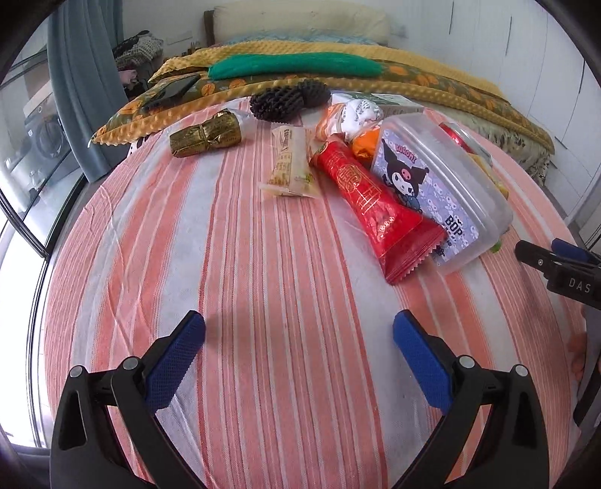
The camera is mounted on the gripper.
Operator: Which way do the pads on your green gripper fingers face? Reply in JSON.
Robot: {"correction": "The gripper fingers are black with blue pads, not green.", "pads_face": "inward, towards each other"}
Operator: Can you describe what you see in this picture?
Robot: Your open gripper is over a bed with a striped cover, where wrapped snacks, a clear plastic container and other small items lie in front of folded bedding.
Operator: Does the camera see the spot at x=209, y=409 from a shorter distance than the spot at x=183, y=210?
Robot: Yep.
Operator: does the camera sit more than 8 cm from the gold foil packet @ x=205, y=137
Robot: Yep.
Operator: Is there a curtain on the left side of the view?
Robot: Yes, a blue-grey one.
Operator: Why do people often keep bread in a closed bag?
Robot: A closed bag slows the bread from drying out.
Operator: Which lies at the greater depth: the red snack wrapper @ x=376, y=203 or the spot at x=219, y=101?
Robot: My answer is the spot at x=219, y=101.
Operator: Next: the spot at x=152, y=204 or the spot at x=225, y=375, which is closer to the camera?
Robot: The spot at x=225, y=375 is the nearer one.
